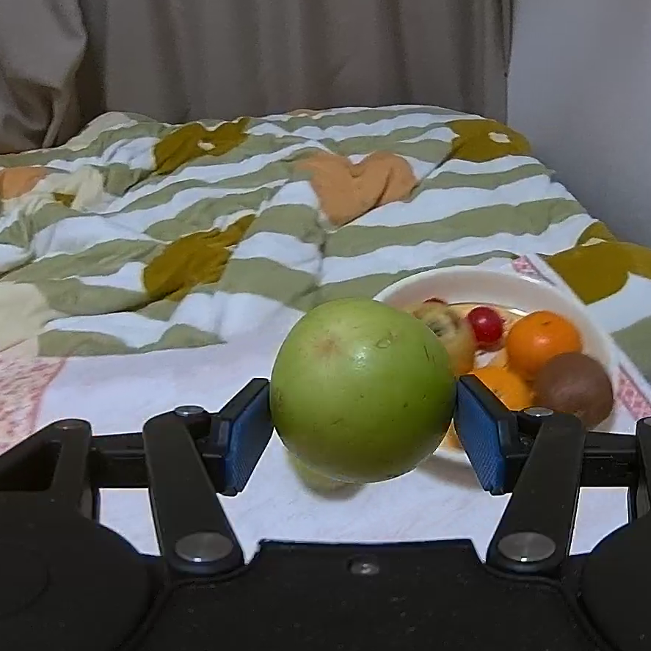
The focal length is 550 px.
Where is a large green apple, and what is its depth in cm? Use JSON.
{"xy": [363, 381], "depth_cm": 12.8}
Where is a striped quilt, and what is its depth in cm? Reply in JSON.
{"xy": [139, 235], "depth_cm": 87.6}
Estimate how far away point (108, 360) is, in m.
0.450
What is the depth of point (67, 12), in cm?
104.4
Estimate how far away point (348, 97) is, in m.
1.501
